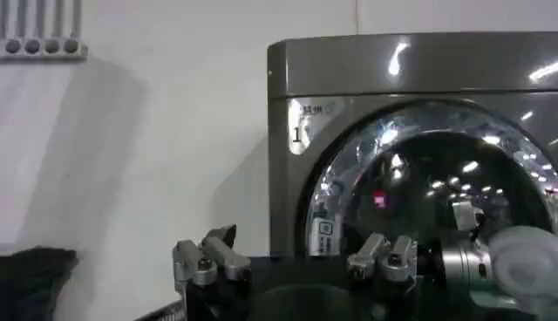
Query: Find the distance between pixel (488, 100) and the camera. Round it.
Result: Around 23 cm.
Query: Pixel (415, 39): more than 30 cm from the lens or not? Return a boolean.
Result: false
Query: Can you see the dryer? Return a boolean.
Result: true
